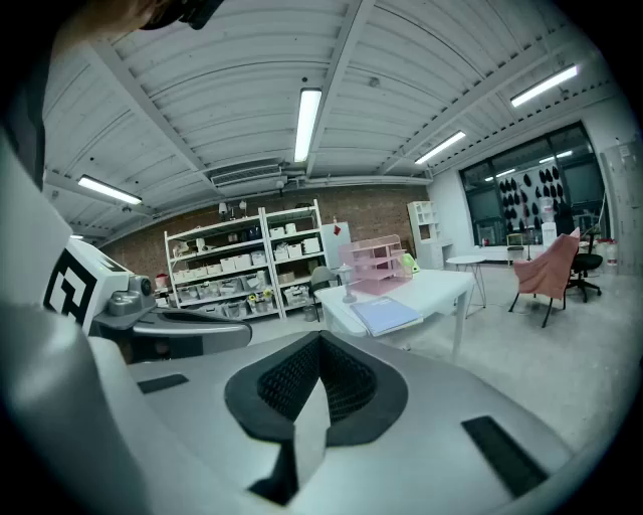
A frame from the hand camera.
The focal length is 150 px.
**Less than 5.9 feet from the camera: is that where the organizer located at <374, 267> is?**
Yep.

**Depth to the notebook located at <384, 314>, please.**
1.7 feet.

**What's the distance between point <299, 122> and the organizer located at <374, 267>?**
5.7 feet.

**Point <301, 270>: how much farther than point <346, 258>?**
7.6 feet.

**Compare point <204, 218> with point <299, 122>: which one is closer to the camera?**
Point <299, 122>.

